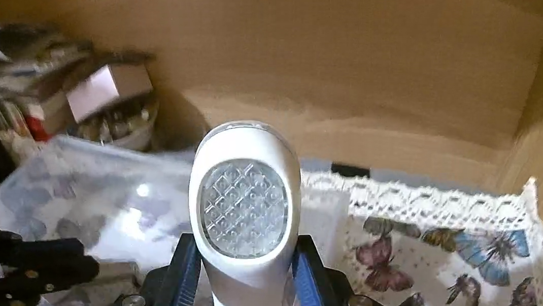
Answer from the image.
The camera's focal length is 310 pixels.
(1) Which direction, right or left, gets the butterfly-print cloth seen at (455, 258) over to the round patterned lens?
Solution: Left
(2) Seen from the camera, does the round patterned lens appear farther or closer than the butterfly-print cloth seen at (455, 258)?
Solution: Closer
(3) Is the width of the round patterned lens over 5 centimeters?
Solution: No
